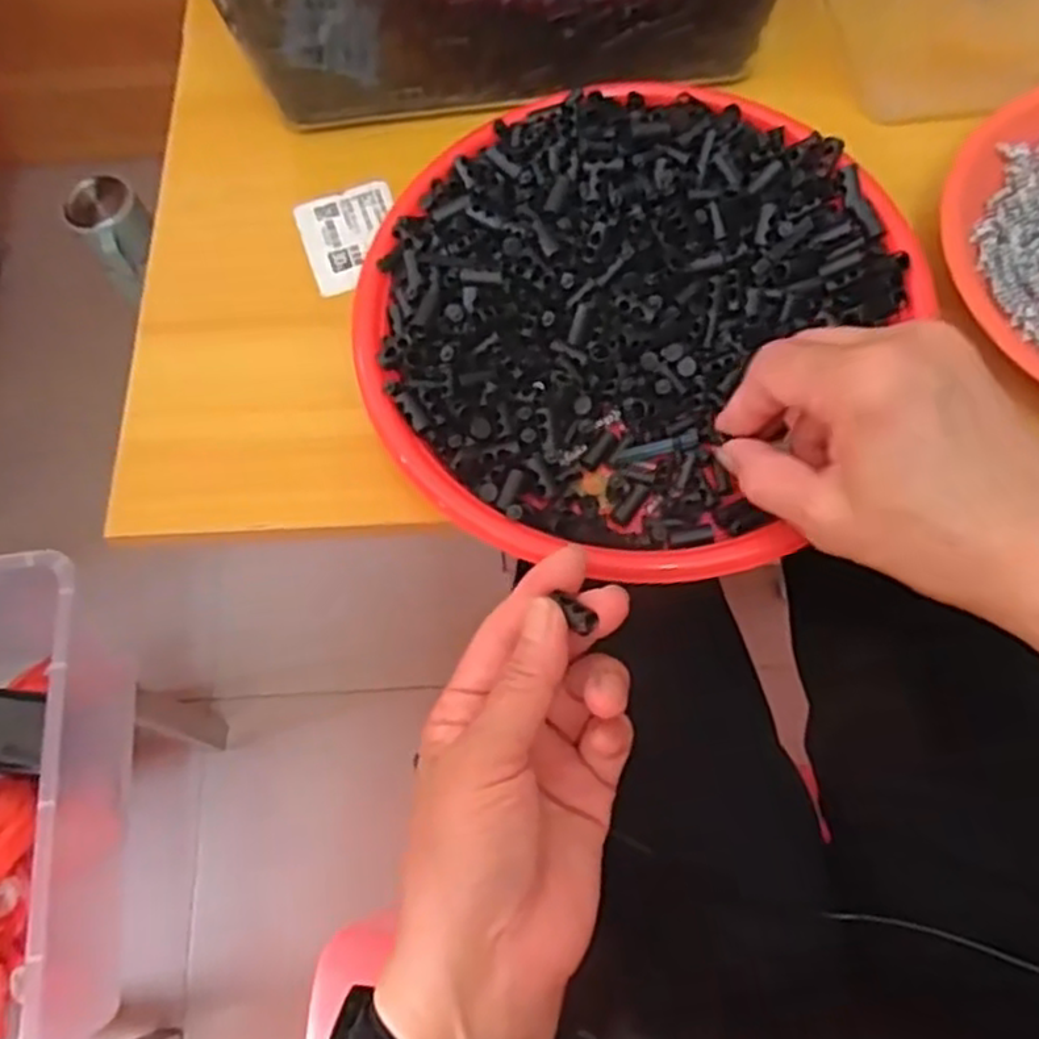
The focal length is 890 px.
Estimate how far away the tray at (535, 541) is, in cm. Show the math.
Opposite edges: (352, 314), (941, 314)
Actual size ≈ 25.4 cm
Size in the image = 941 − 352 = 589 px
Distance from the camera = focal length × actual size / size in the image = 890 × 25.4 / 589 = 38.4 cm
